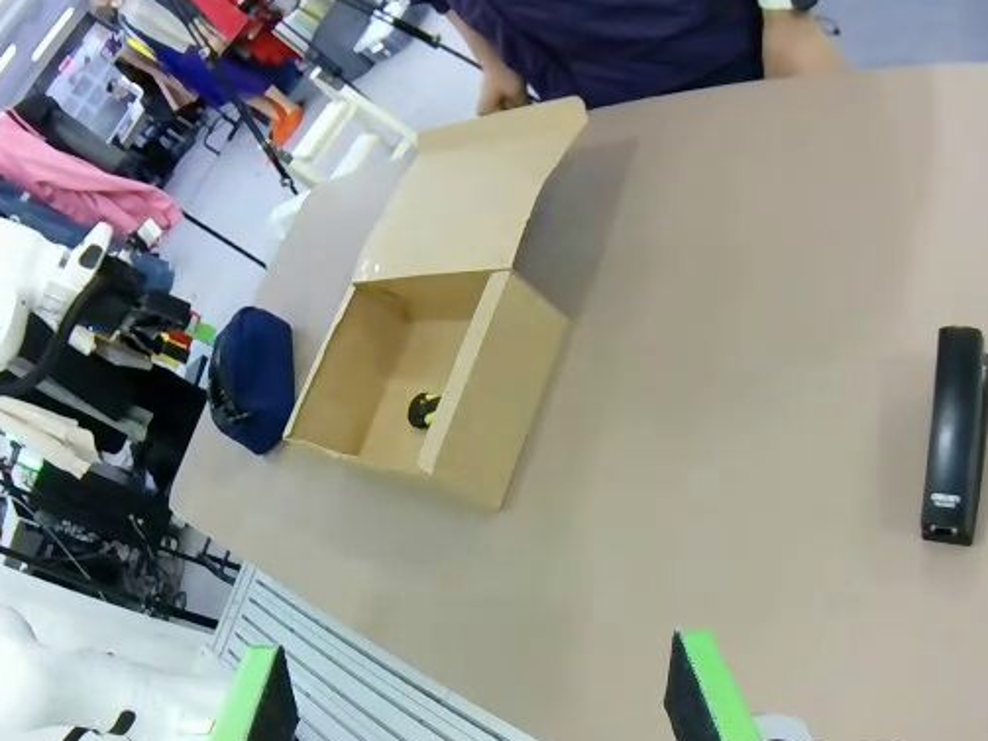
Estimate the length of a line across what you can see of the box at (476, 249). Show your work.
True size ≈ 38.9 cm
Edges: (391, 473), (530, 109)
Size in the image = √((530 − 391)² + (473 − 109)²) = 390 px
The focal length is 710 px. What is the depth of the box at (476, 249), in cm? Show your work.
Depth = focal length × true size ÷ size in the image = 710 × 38.9 ÷ 390 = 70.8 cm
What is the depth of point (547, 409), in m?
0.60
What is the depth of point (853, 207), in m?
0.46
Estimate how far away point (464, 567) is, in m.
0.59
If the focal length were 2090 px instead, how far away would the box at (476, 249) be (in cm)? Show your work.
Depth = focal length × true size ÷ size in the image = 2090 × 38.9 ÷ 390 = 208.5 cm
